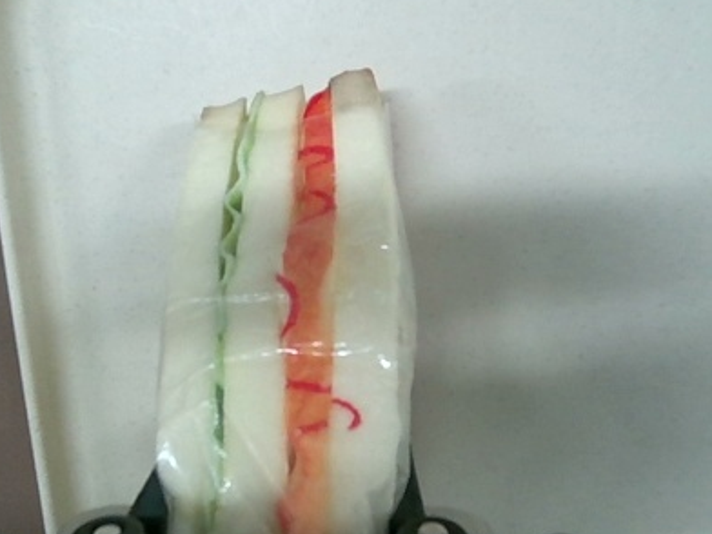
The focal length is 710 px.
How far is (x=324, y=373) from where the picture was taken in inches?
5.06

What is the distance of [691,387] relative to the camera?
212mm

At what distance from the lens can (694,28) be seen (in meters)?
0.192

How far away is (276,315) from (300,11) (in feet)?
0.318

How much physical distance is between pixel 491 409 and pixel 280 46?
0.400 ft

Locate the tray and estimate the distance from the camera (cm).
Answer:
[631, 166], 19.9 cm

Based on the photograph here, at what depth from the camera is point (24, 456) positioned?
0.216 meters

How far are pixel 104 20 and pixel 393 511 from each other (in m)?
0.148

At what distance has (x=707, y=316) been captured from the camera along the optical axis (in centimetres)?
20.8

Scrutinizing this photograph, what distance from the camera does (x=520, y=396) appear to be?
21.2 cm

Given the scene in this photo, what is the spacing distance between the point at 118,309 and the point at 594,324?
13.9 cm

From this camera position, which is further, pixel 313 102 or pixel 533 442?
pixel 533 442

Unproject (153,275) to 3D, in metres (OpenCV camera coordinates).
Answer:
(-0.059, 0.002, 0.204)

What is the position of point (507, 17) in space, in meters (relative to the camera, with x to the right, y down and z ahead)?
(0.041, -0.068, 0.191)

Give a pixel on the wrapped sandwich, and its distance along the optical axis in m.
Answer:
[284, 384], 0.129 m

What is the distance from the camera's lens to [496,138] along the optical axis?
0.197m

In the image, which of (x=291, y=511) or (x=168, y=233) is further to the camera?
(x=168, y=233)

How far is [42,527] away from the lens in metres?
0.221

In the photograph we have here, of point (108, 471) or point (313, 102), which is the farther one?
point (108, 471)
